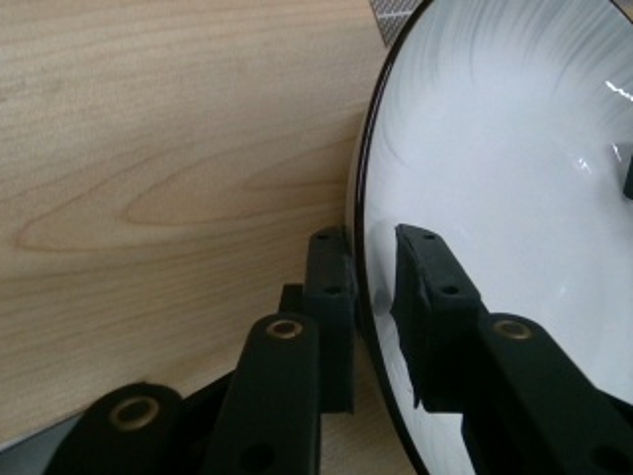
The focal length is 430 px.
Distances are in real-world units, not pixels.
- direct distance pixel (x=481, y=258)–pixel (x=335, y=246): 80 millimetres
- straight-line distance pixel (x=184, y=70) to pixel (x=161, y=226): 53 millimetres
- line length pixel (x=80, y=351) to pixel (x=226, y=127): 82 millimetres
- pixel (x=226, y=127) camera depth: 147 millimetres
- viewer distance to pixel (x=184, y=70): 144 millimetres
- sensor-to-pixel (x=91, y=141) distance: 132 millimetres
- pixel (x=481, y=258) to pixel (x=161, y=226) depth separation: 22 millimetres
